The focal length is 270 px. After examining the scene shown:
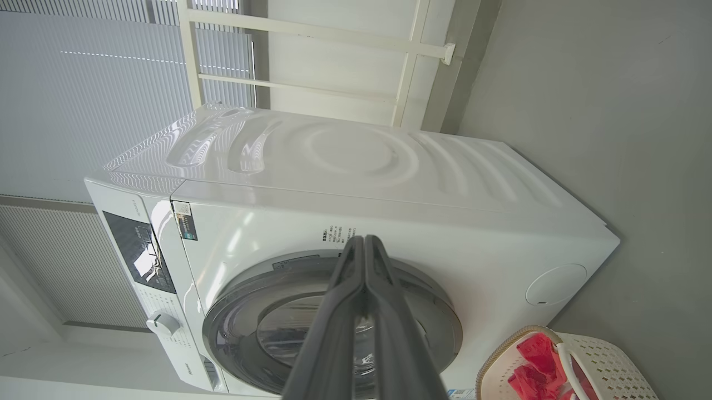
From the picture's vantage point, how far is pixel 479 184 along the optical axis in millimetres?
539

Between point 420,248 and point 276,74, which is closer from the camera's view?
point 420,248

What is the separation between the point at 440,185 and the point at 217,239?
0.39 metres

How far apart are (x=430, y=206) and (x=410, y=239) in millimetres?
75

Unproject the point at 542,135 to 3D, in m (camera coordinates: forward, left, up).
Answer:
(0.658, -0.462, 0.214)

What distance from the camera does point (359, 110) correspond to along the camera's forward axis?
1254 millimetres

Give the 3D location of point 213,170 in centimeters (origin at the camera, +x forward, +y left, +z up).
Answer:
(44.2, 23.0, 8.4)

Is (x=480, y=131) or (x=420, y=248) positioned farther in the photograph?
(x=480, y=131)

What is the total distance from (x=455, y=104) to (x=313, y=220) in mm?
931

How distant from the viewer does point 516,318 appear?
51.0 cm

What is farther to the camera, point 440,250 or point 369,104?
point 369,104

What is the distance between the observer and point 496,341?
55.2cm

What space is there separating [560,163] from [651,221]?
23.3 centimetres

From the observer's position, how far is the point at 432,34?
1129 mm

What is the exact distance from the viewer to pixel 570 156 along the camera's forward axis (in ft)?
1.86

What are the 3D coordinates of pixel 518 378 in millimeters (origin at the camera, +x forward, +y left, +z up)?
(495, -305, -291)

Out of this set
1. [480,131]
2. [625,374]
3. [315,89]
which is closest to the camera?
[625,374]

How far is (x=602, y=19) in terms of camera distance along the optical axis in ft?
1.64

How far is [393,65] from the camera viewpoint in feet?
3.75

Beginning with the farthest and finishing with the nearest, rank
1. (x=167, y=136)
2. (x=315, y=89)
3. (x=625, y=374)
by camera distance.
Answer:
1. (x=315, y=89)
2. (x=167, y=136)
3. (x=625, y=374)

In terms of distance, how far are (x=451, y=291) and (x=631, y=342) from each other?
0.29m

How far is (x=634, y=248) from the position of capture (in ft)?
1.39

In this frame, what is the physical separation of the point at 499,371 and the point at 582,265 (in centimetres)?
26.3
